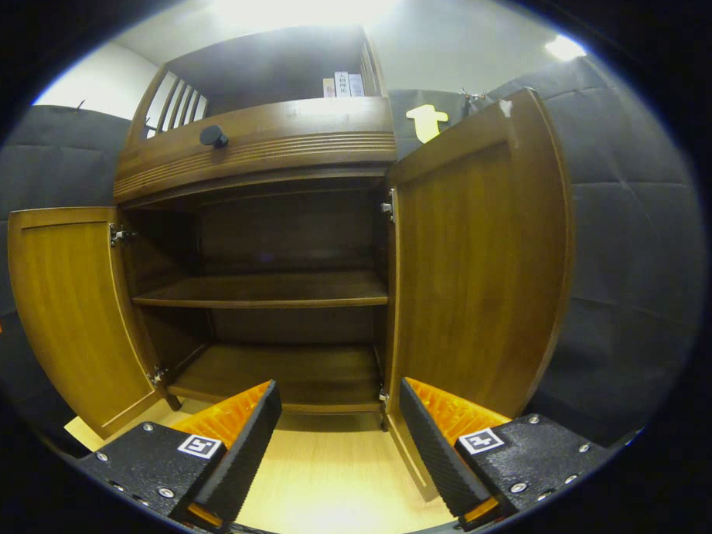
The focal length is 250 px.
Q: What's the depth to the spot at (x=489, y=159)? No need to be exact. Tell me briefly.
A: Around 13cm.
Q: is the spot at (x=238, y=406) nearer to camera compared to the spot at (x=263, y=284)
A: Yes.
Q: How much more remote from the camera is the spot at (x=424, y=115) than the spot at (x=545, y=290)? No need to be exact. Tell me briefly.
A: Estimated 82cm.
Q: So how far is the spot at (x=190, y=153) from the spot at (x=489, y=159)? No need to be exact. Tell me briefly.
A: About 41cm, straight-line.
